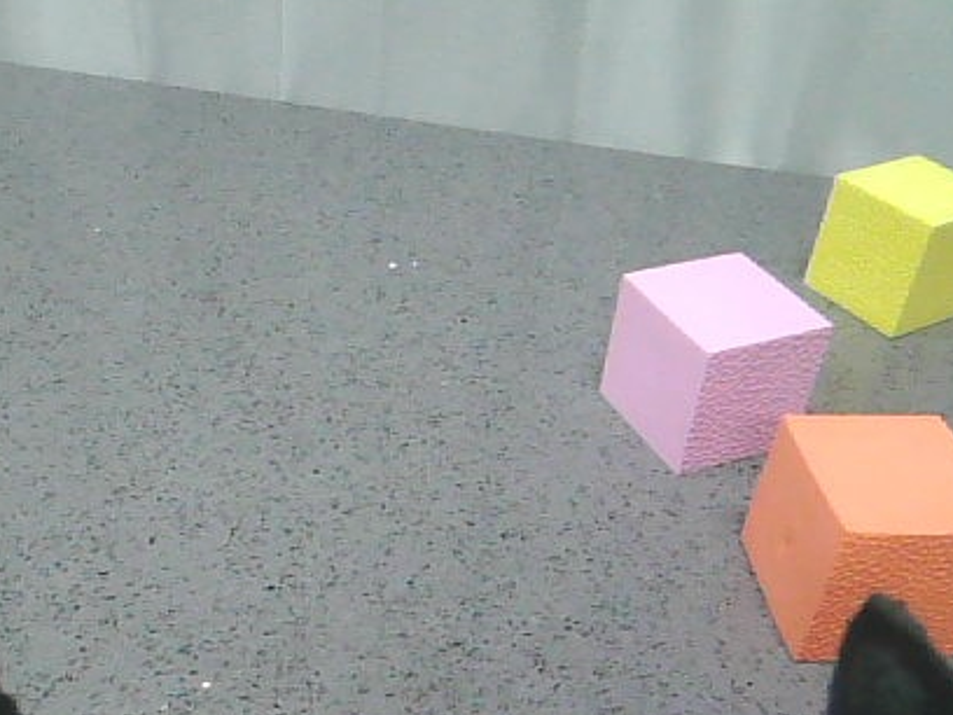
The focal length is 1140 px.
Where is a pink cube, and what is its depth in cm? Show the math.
Pixel: (718, 346)
Endpoints: (633, 424), (777, 280)
Size in the image = sqrt((777 - 633)**2 + (424 - 280)**2) = 204 px
Physical size ~ 8.1 cm
Distance = focal length * physical size / size in the image = 1140 * 8.1 / 204 = 45.3 cm
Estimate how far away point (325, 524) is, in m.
0.424
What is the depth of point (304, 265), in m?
0.569
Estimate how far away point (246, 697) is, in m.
0.359
